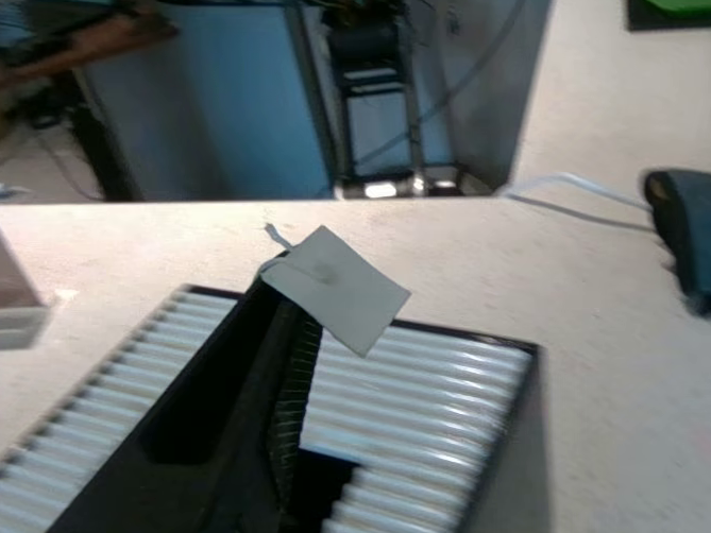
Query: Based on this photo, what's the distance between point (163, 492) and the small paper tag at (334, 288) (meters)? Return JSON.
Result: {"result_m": 0.044}
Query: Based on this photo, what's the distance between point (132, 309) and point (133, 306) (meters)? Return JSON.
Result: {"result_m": 0.005}
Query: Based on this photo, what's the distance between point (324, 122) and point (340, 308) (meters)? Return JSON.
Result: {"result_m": 1.658}
